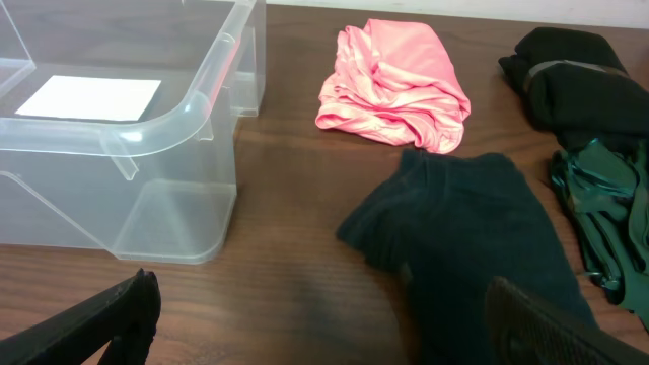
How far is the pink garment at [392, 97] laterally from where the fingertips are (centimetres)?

Probably 6.8 cm right.

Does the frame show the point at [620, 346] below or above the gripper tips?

The point at [620, 346] appears below the gripper tips in the frame.

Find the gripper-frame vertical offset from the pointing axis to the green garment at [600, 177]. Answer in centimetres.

Move 3.1 cm down.

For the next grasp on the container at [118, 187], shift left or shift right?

Left, judging by the image.

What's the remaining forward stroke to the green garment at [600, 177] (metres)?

Close to 0.160 m.

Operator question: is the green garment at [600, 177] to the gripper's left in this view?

No.

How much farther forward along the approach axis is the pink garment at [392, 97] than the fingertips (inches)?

10.1 in along the approach axis.

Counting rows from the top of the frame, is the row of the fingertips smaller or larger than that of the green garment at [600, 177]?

The row number is larger for the fingertips.

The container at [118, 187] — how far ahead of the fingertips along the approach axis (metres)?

Roughly 0.068 m.

